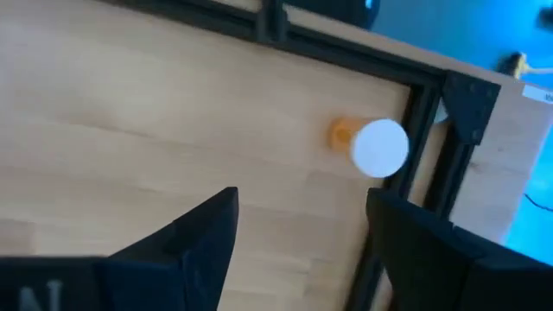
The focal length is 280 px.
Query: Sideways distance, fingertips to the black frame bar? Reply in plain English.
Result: The side offset from the fingertips to the black frame bar works out to 2.1 centimeters to the left.
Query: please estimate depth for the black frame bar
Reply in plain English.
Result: The camera sees the black frame bar at a depth of 21.6 centimeters.
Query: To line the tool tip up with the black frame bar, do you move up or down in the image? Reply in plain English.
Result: In image space, the end effector points at the black frame bar after moving up.
